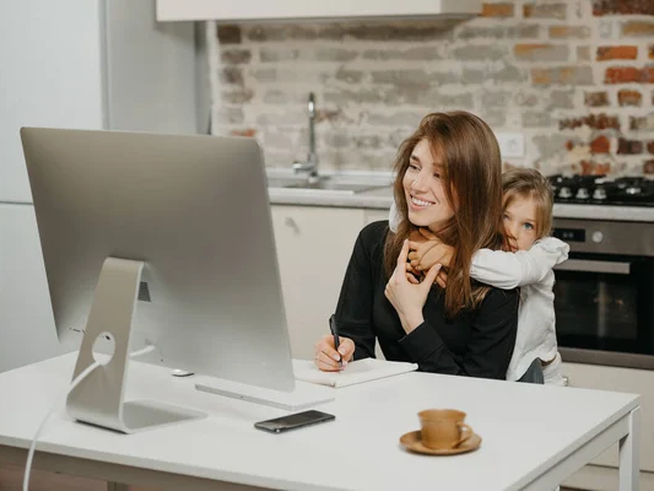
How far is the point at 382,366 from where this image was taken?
2425 mm

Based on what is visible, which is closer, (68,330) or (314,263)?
(68,330)

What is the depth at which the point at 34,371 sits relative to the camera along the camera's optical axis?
2.49 m

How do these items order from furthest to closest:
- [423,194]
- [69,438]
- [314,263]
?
[314,263], [423,194], [69,438]

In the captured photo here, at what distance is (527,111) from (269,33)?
44.8 inches

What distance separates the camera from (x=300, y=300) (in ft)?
13.9

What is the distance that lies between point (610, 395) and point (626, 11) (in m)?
2.31

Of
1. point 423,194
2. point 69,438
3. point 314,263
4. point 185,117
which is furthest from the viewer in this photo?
point 185,117

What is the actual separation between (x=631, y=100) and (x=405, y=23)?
93 centimetres

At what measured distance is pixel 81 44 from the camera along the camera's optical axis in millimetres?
4417

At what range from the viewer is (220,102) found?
4941 mm

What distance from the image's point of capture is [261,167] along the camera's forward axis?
6.11 ft

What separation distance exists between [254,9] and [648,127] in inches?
59.6

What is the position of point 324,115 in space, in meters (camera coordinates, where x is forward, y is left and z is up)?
(4.75, 0.01, 0.53)

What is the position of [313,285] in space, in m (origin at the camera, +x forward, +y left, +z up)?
(4.19, 0.05, -0.14)

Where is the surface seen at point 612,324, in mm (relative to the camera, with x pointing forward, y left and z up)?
(3783, -929, -257)

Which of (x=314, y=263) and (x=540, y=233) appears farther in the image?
(x=314, y=263)

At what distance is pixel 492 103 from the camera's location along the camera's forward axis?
4.43m

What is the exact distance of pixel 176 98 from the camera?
4.86 metres

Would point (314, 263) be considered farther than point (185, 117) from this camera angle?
No

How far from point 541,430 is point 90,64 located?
291cm

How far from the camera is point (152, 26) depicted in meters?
4.69

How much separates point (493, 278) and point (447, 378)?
0.26m
